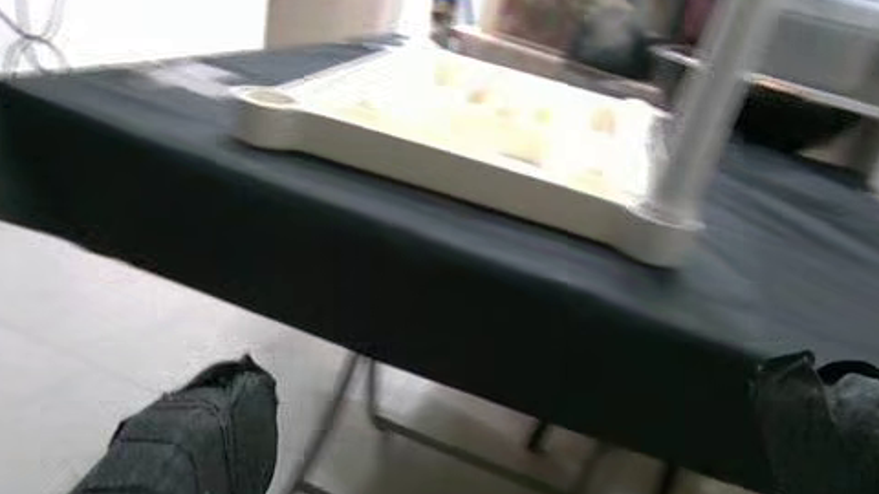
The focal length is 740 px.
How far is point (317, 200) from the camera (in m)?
0.53
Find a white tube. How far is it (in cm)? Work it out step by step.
Pixel: (737, 33)
Edge pixels: (707, 32), (758, 52)
Span in the image = √((758 - 707)² + (52 - 32)²) = 55 px
True span ≈ 3.6 cm
Depth = focal length × true span / span in the image = 740 × 3.6 / 55 = 48.4 cm
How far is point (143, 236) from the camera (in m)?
0.56
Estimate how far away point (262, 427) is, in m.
0.10
